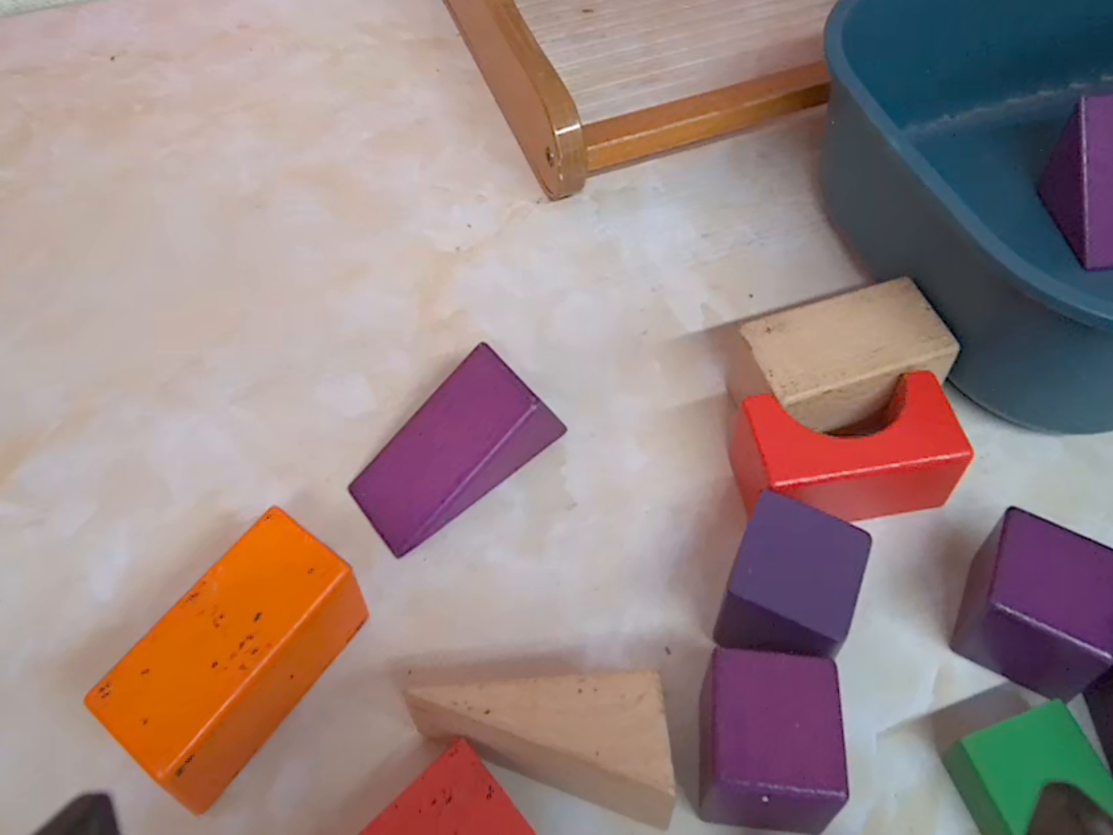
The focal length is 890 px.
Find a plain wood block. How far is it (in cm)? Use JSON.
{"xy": [843, 346], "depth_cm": 26.5}
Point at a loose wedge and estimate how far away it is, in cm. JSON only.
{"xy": [454, 471], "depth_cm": 25.8}
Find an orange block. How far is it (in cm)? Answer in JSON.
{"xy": [225, 657], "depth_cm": 20.9}
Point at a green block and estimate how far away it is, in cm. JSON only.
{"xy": [1019, 766], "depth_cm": 20.7}
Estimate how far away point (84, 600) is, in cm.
24.9
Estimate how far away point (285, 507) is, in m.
0.267
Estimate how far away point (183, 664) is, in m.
0.208
